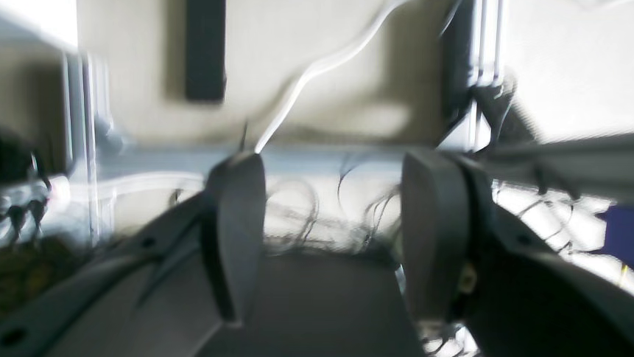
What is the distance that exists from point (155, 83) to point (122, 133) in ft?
0.182

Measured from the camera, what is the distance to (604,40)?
348mm

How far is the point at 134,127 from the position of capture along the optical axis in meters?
0.384

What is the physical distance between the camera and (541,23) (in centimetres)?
35.3

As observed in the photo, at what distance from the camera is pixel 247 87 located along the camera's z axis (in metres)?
0.375

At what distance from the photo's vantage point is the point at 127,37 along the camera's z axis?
379 millimetres

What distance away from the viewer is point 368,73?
0.366m

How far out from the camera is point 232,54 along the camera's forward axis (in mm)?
374

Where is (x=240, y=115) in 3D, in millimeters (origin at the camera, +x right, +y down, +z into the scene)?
(-69, -57, 378)

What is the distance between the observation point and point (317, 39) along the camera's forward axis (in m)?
0.367

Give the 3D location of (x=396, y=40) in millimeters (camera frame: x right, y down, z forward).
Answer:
(72, -123, 361)

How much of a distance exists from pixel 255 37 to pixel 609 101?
1.073 ft

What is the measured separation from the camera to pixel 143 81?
1.249ft

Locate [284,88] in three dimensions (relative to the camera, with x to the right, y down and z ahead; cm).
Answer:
(-2.9, -8.1, 37.3)
